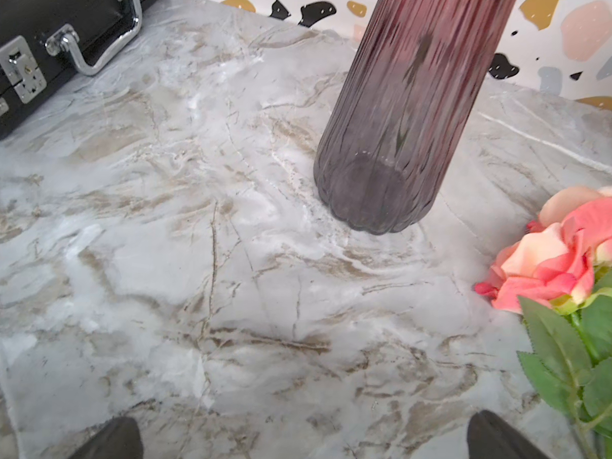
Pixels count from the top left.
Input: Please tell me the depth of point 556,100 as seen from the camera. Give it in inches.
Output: Around 16.6 in.
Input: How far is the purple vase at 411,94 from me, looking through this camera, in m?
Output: I'd say 0.200 m.
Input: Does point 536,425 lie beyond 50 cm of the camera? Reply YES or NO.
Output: NO.
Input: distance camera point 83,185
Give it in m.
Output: The camera is 0.266 m from point 83,185.
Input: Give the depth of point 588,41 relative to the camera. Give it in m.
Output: Point 588,41 sits about 0.411 m away.
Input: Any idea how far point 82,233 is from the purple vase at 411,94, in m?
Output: 0.239 m
